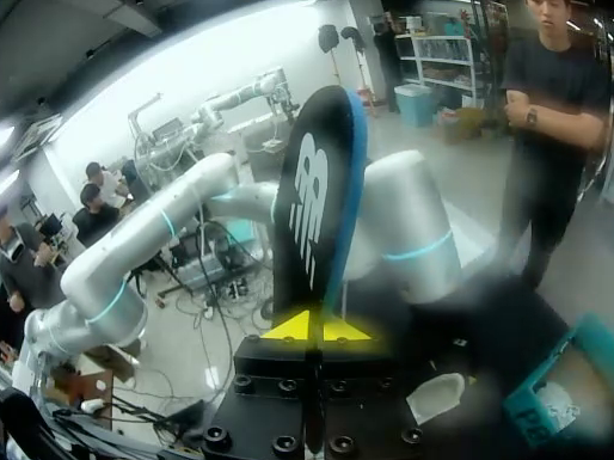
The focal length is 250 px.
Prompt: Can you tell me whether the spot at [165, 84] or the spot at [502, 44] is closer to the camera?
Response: the spot at [502, 44]

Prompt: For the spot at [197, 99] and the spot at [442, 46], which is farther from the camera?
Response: the spot at [197, 99]

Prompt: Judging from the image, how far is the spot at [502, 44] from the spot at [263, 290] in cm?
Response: 387cm

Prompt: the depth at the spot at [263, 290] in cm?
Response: 194cm

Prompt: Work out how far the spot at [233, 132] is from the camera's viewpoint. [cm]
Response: 401cm

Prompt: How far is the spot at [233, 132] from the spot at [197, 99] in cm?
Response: 90cm

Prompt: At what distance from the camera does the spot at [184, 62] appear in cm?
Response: 317cm

